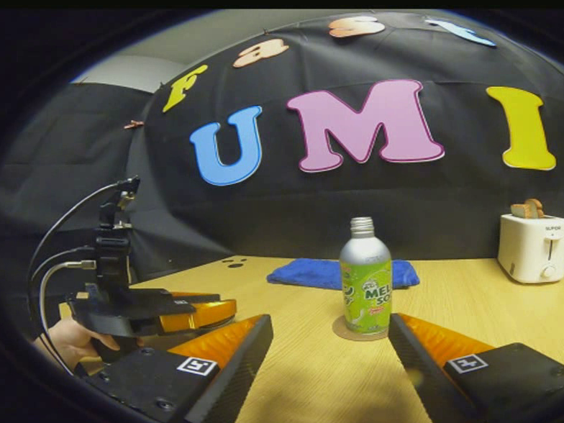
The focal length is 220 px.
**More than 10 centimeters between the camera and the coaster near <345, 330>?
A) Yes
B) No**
A

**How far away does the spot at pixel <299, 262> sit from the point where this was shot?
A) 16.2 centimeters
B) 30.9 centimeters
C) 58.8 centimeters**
C

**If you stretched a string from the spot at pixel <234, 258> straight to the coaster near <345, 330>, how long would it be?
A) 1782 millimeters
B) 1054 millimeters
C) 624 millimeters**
C

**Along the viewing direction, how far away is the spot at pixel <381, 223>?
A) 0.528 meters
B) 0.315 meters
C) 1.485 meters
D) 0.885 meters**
A

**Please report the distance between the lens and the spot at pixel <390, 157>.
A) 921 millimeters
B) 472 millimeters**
B

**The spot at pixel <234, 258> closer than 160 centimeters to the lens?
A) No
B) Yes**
B

